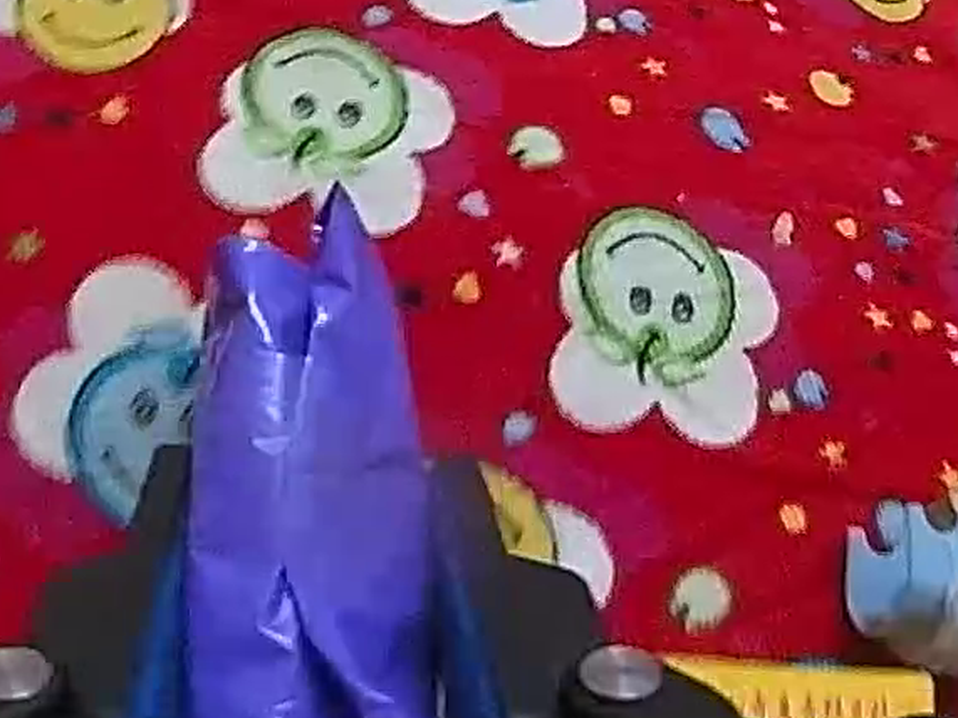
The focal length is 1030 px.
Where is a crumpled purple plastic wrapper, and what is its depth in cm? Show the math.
Position in the image: (314, 530)
Opposite edges: (183, 563), (428, 561)
Span in pixels = √((428 − 183)² + (563 − 561)²) = 245 px
Real span ≈ 2.4 cm
Depth = focal length × real span / span in pixels = 1030 × 2.4 / 245 = 10.1 cm
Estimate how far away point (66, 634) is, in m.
0.084
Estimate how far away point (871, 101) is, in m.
0.179
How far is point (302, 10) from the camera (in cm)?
17.1
